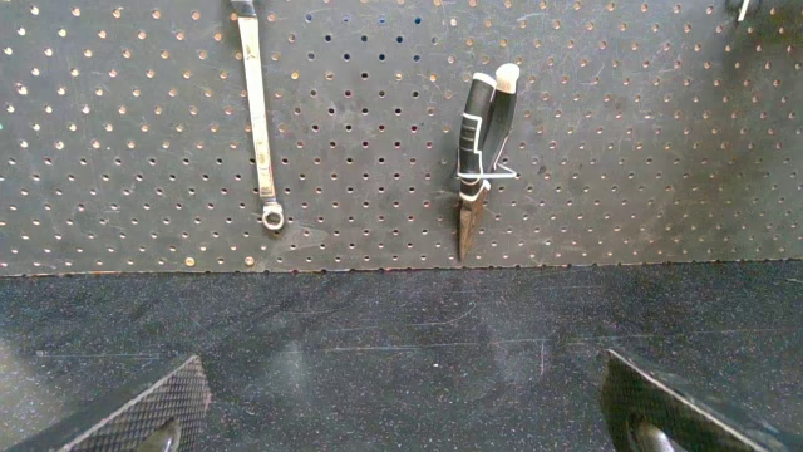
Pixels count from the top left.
Prompt: Do we move right or left to line up with the wrench seen at (257, 113)?
Response: Left.

Prompt: How far away along the pointing direction is the wrench seen at (257, 113) from the gripper fingertips?
Response: 9.3in.

Prompt: In the wrist-mounted camera's picture, how far above or below the tool's aim does the wrench seen at (257, 113) appear?
Response: Up: 0.5in.

